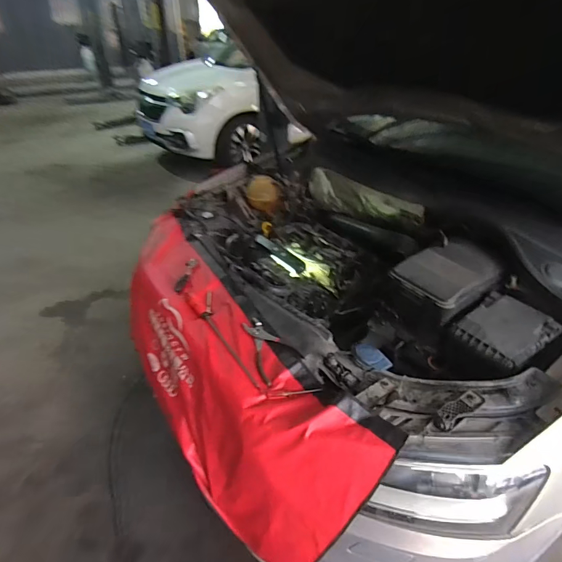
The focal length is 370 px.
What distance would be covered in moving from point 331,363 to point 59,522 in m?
1.361

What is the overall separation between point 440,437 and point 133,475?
1391mm

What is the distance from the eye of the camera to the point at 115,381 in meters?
2.012

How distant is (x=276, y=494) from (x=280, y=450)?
0.122 meters

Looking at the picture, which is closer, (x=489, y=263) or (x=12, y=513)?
(x=489, y=263)

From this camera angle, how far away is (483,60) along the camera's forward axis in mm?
1266

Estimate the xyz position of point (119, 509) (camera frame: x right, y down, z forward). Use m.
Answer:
(-0.649, 0.915, 1.493)

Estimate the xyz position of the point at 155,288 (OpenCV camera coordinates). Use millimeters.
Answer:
(-400, 25, 1188)

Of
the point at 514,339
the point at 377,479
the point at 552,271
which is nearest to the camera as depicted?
the point at 377,479

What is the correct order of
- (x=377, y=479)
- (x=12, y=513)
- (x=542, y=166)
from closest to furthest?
(x=377, y=479) < (x=542, y=166) < (x=12, y=513)

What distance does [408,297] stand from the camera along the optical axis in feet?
3.350

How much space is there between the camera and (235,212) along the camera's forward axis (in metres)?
1.861

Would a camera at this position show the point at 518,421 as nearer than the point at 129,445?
Yes

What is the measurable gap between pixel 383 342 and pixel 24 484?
5.169ft

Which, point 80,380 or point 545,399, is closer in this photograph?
point 545,399

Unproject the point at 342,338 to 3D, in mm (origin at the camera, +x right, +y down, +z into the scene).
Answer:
(201, 187, 1223)

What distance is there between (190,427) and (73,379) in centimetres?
139.4

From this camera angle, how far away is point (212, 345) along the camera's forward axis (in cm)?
95.3

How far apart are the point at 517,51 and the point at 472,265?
2.296 ft

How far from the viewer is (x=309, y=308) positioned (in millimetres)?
1269

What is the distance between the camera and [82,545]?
1.390 metres

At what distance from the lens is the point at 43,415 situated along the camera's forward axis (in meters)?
1.842

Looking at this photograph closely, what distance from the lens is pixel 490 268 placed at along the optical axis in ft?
3.365
